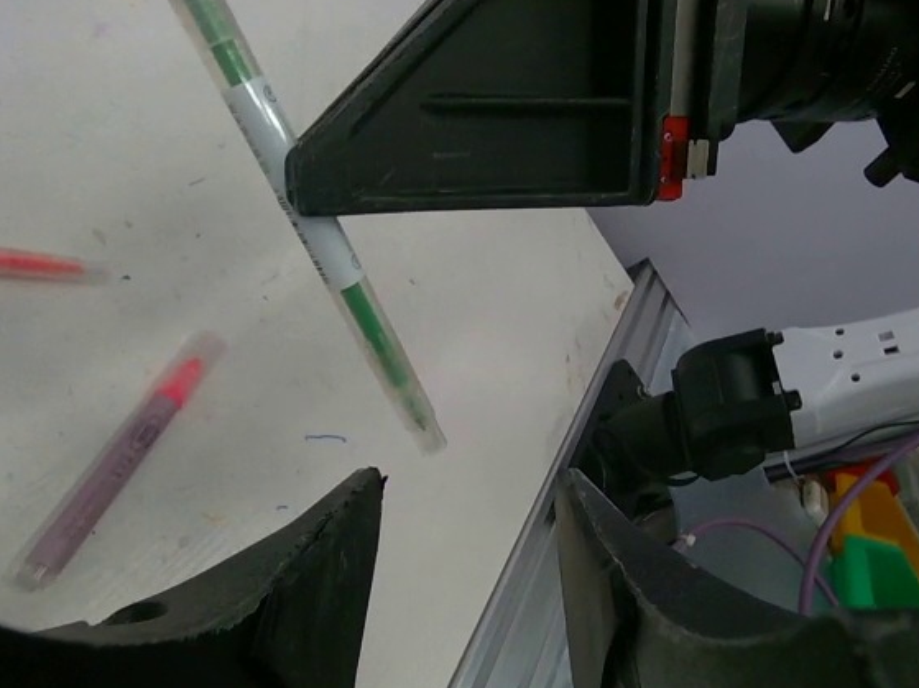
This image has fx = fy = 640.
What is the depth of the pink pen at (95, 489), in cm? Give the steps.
Actual span ≈ 12.2 cm
Opposite edges: (24, 587), (209, 336)
Span in the image = √((209 − 24)² + (587 − 336)²) = 312 px
Distance = focal length × actual span ÷ span in the image = 640 × 12.2 ÷ 312 = 25.0 cm
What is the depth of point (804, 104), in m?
0.19
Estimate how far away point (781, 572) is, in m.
0.71
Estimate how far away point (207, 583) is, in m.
0.08
